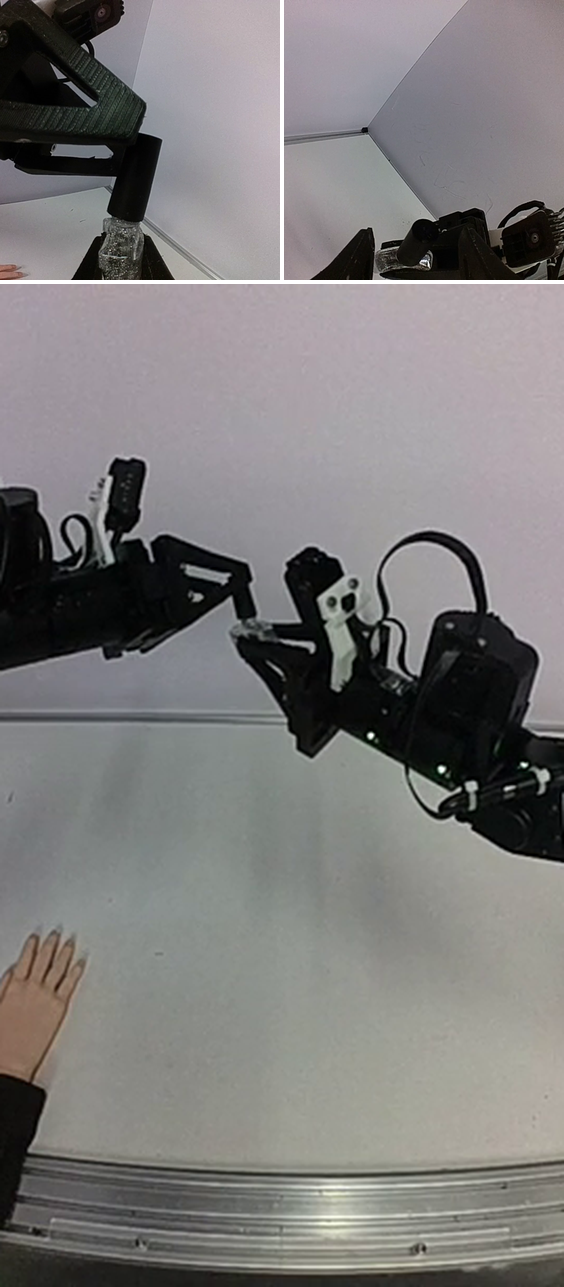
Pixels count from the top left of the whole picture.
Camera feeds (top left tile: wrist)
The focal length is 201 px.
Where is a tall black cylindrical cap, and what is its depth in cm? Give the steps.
Location: (135, 174)
Edge pixels: (124, 219), (146, 135)
Size in pixels = √((146 - 124)² + (219 - 135)²) = 87 px
Actual size ≈ 3.5 cm
Distance = focal length × actual size / size in pixels = 201 × 3.5 / 87 = 8.1 cm
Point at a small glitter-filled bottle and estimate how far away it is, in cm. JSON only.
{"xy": [123, 242], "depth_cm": 7.1}
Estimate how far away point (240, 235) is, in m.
0.447
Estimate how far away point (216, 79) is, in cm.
50.5
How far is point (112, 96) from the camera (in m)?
0.066
